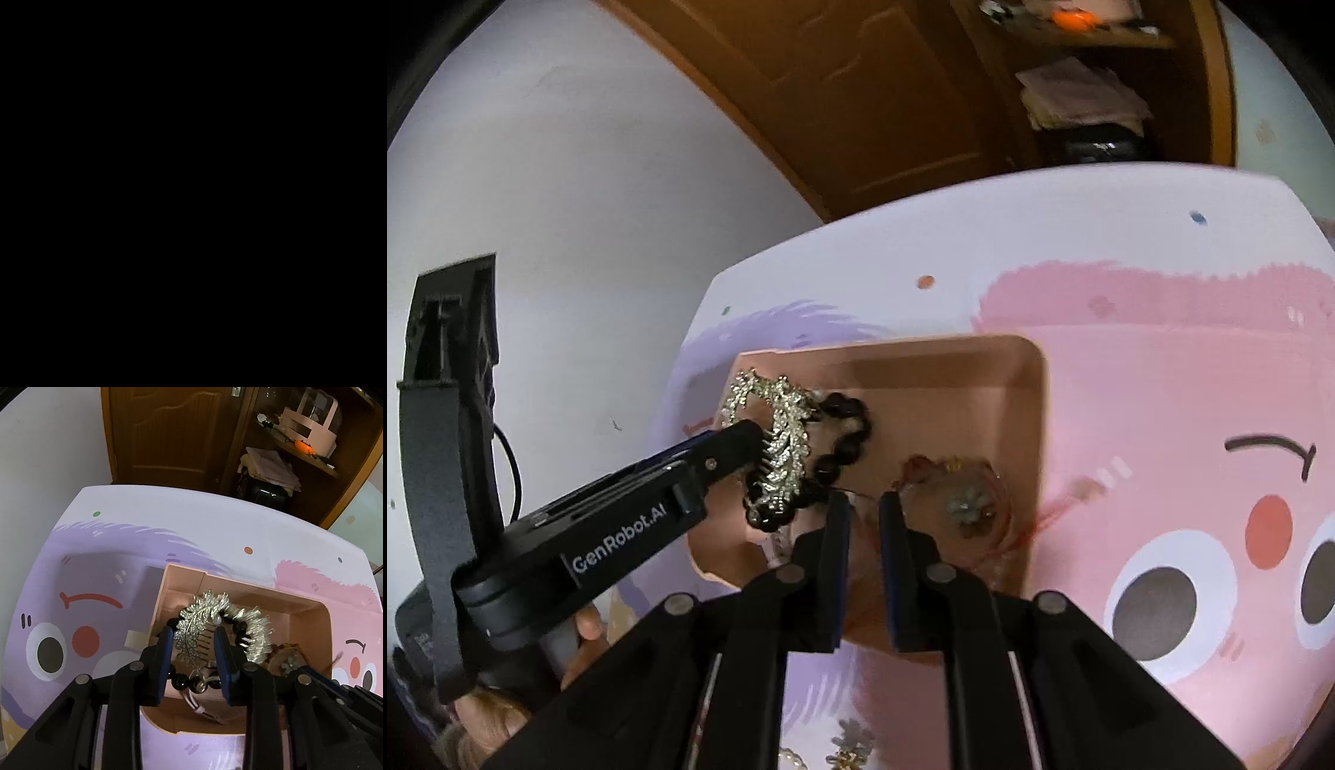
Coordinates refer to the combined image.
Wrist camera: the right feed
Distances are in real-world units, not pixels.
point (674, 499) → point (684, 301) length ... 37 inches
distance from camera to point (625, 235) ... 27 inches
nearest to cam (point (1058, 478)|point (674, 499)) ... point (674, 499)
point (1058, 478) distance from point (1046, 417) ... 2 inches
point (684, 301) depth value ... 34 inches
